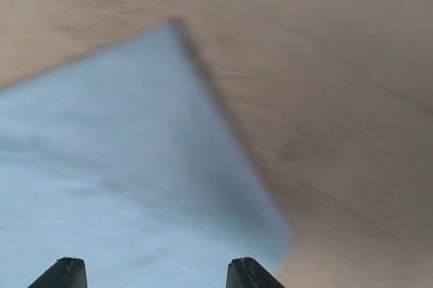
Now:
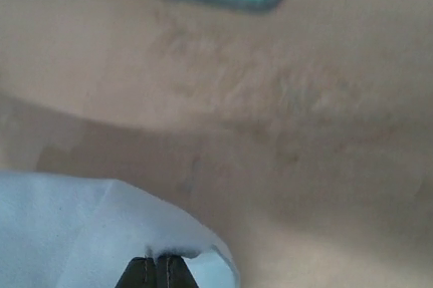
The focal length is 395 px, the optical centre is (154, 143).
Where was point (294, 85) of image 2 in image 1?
[180, 35]
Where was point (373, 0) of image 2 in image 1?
out of view
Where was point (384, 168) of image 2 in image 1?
[254, 124]
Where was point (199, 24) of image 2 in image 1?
out of view
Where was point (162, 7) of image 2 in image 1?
out of view
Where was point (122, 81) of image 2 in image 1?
[7, 14]
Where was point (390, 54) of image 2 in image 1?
[272, 12]
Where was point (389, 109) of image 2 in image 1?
[265, 67]
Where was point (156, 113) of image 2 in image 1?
[40, 52]
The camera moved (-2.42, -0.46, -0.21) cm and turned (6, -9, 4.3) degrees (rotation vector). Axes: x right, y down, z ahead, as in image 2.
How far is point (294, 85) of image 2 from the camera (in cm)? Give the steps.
Match in image 1: (180, 35)
Lens distortion: small
With the camera's turn undone = (180, 35) rotated by (-6, 9, -4.3) degrees = (235, 73)
Shift in x = 235 - 294 = -59 px
Pixels from centre = 235 - 154 = 81 px
Depth = (focal length × move right - pixels from centre × move ahead) / shift = (395 × (-2.42) - 81 × (-0.21)) / (-59) = (-955.9 - (-17.01)) / (-59) = -938.89 / (-59) = 15.9 cm
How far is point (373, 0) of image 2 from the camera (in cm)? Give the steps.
Match in image 1: out of view, so can't triangulate
Estimated depth ≈ 14.7 cm
